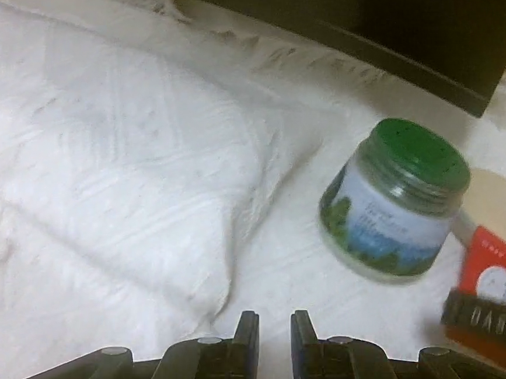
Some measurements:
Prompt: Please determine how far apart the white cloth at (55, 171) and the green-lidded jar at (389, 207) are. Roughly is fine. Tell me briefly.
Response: Estimated: 18 centimeters.

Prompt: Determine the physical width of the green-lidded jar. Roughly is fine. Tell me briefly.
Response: Best guess: 7 centimeters.

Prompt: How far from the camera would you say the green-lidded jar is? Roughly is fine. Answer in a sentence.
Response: I'd estimate 23 centimeters.

